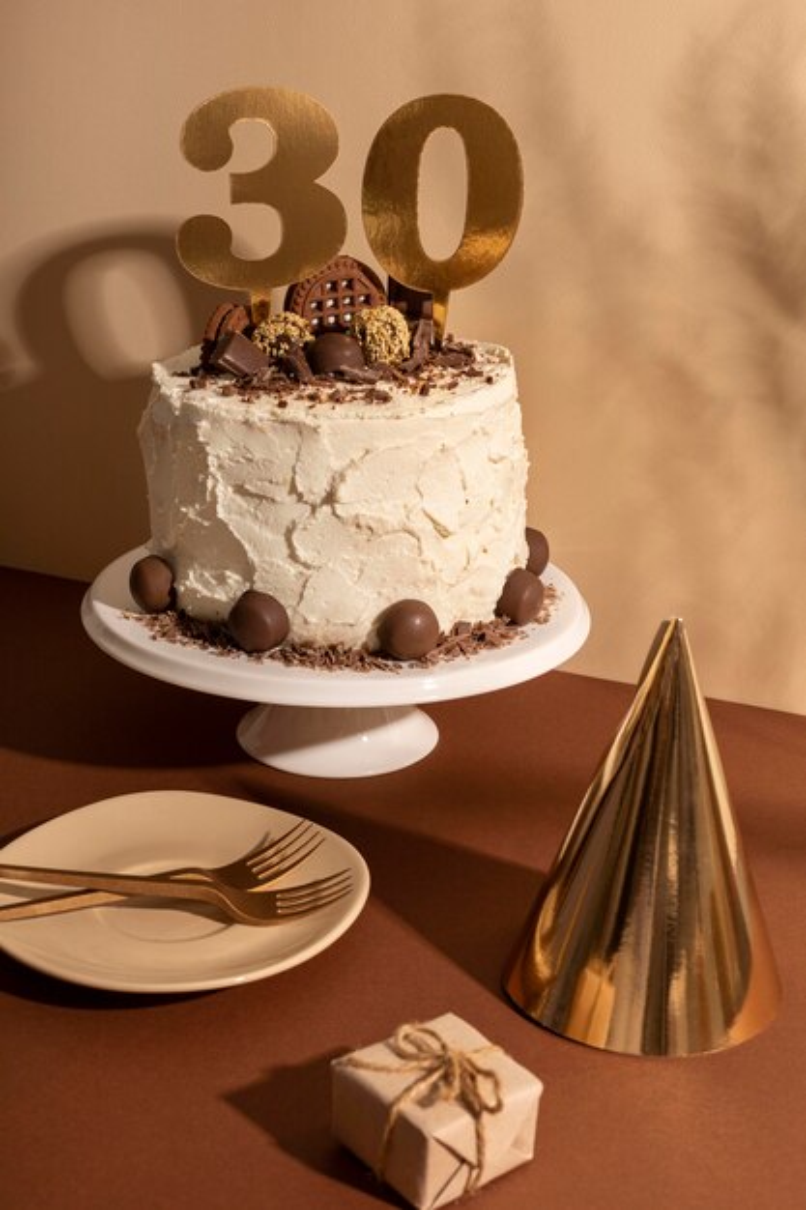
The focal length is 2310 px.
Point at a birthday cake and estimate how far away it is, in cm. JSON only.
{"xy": [337, 474], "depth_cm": 105.6}
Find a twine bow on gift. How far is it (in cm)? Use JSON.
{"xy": [439, 1085], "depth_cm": 86.1}
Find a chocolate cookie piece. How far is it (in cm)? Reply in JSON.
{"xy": [335, 294], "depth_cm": 115.1}
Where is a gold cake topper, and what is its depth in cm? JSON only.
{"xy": [377, 192], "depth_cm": 114.0}
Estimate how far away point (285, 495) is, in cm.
106.3
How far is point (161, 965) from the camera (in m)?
0.953
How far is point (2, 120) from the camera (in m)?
1.324
